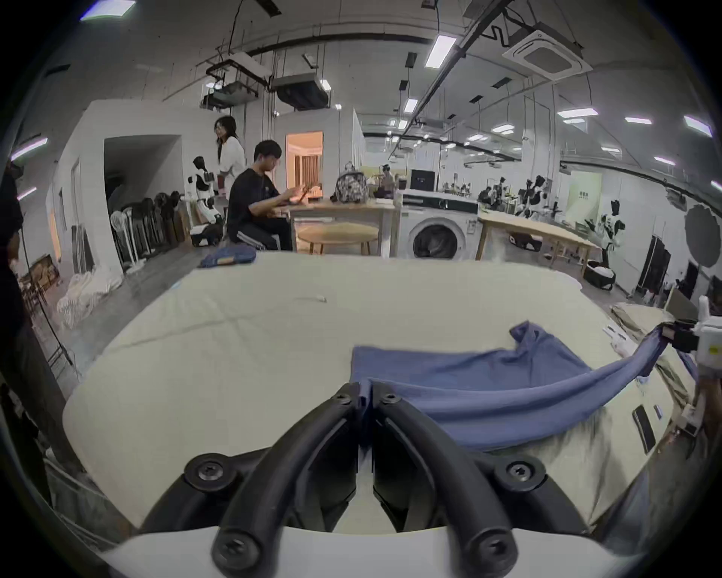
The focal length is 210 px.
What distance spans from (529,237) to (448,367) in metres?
4.43

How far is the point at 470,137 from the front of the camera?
20.534ft

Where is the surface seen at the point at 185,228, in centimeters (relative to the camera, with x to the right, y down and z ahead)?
(-373.9, -129.9, 345.0)

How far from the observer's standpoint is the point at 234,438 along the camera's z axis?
0.26m

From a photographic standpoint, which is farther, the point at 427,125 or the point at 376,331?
the point at 427,125

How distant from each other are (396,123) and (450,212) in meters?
7.68

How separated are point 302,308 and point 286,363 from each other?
21.5cm

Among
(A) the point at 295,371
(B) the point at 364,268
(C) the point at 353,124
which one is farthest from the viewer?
(C) the point at 353,124

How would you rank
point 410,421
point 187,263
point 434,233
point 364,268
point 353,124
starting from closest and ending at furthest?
point 410,421 → point 364,268 → point 434,233 → point 187,263 → point 353,124

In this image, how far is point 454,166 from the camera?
6854 mm

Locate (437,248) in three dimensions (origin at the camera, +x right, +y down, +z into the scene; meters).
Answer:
(0.585, -0.316, 1.569)

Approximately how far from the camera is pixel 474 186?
7056 millimetres

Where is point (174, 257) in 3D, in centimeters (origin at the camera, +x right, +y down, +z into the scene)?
(-318.3, -54.5, 272.1)

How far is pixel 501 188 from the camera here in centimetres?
515.9

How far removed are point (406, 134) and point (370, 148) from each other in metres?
1.51

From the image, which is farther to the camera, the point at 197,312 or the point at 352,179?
the point at 352,179

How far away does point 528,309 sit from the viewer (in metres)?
0.64

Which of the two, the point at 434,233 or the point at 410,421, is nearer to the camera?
the point at 410,421

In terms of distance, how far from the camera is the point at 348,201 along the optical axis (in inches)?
62.88

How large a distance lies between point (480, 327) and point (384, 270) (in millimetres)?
456

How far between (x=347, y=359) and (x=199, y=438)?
34.9 cm

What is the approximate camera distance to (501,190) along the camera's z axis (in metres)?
5.21

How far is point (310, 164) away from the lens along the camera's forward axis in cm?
573.4
